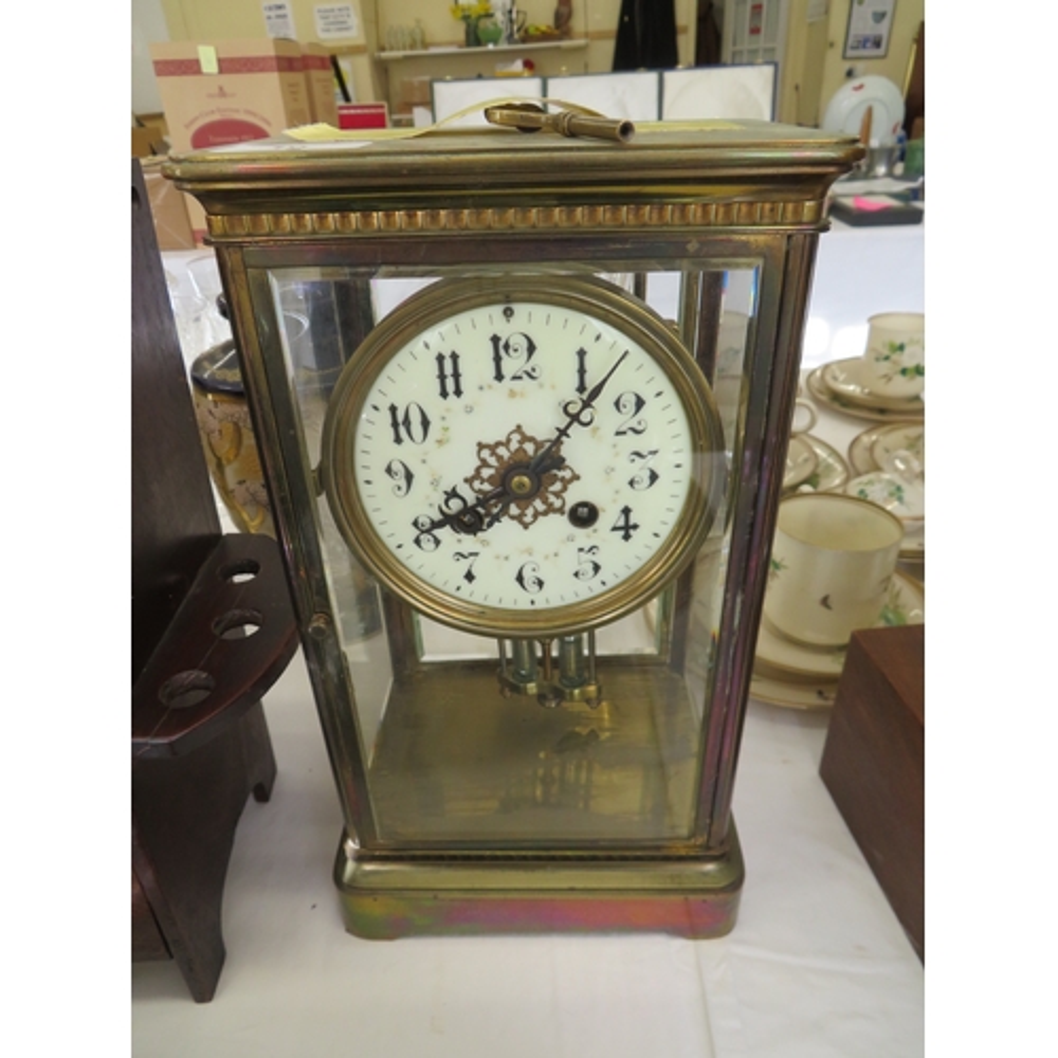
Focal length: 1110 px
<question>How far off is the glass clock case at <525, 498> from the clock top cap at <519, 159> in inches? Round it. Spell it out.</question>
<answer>five inches</answer>
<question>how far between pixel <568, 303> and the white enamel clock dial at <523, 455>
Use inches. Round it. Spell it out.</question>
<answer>two inches</answer>
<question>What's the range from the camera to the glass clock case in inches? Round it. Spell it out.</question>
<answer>fifteen inches</answer>
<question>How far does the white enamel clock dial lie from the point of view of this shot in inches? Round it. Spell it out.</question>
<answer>fifteen inches</answer>
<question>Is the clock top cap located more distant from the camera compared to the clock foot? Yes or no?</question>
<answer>no</answer>
